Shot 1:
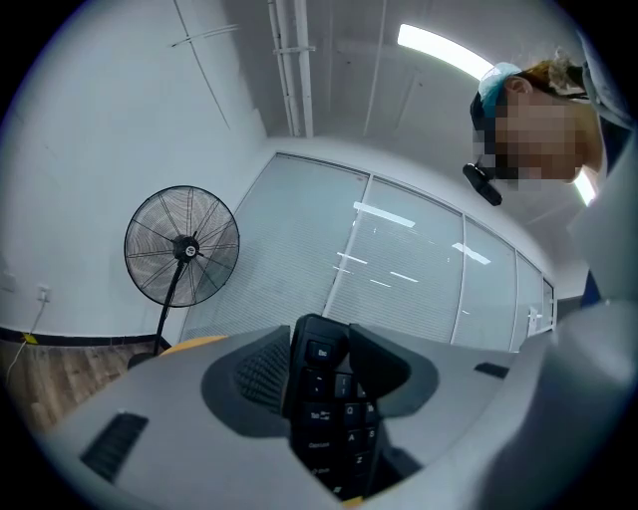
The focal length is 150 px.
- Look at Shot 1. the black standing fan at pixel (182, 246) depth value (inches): 28
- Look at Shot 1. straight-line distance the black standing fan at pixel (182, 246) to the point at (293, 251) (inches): 29
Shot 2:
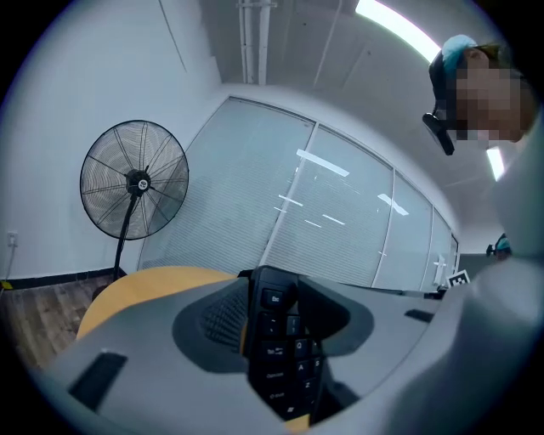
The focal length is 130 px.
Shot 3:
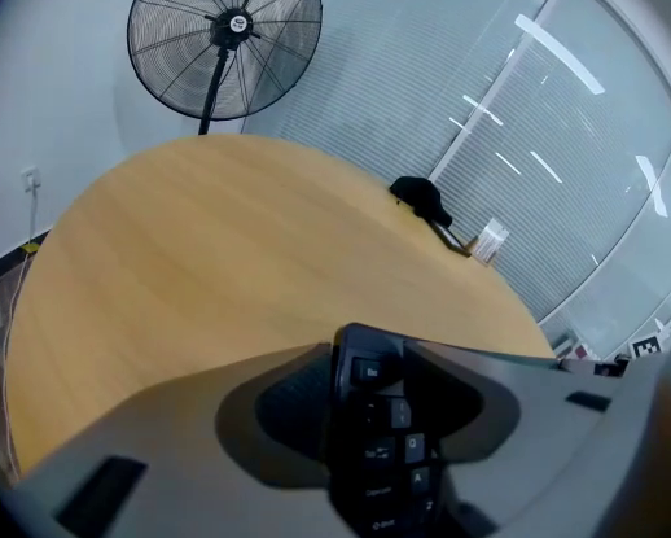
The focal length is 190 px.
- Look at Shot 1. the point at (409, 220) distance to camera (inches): 47
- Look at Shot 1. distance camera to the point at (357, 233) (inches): 46
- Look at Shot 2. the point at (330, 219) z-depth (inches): 40
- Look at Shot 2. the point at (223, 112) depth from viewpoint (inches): 43
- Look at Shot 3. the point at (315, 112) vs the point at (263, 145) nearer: point at (263, 145)
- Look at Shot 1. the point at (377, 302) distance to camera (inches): 40
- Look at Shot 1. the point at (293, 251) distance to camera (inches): 44
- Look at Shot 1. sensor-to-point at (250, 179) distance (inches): 52
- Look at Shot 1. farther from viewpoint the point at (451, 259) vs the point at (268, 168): point at (268, 168)
